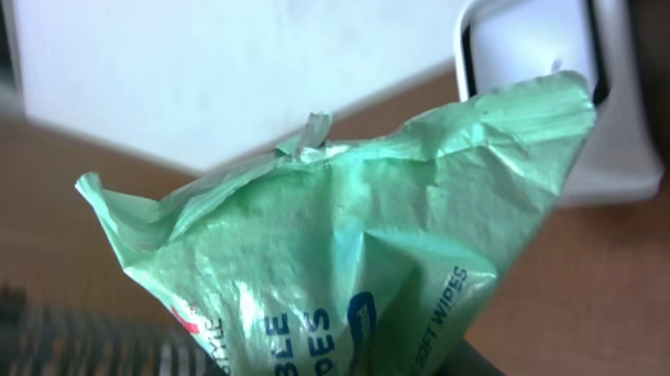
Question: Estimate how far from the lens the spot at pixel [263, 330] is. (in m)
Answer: approximately 0.063 m

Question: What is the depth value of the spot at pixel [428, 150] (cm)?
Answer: approximately 7.3 cm

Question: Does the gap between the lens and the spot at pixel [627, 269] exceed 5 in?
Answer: yes

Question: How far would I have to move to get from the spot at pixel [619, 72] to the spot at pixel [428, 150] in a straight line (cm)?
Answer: approximately 16.8 cm

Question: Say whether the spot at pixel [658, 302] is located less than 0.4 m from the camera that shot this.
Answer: yes

